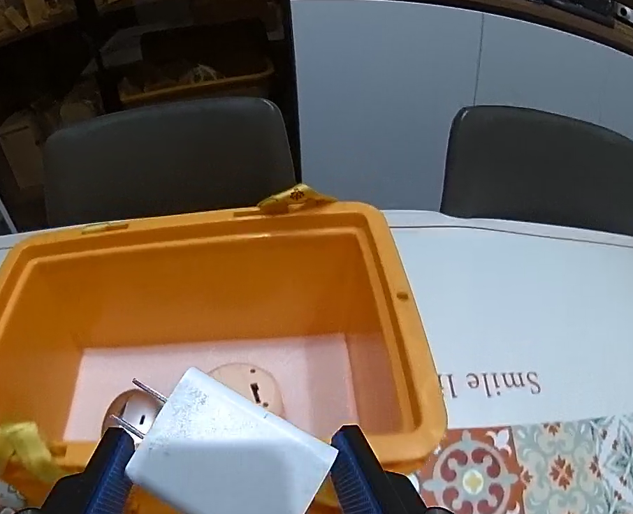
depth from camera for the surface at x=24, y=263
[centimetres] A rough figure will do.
29
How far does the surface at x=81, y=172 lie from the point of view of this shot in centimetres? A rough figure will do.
57
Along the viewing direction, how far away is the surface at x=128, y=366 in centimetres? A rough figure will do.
36
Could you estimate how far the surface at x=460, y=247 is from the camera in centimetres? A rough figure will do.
51
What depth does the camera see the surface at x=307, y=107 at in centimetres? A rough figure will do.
86
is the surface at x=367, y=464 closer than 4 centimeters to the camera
No.
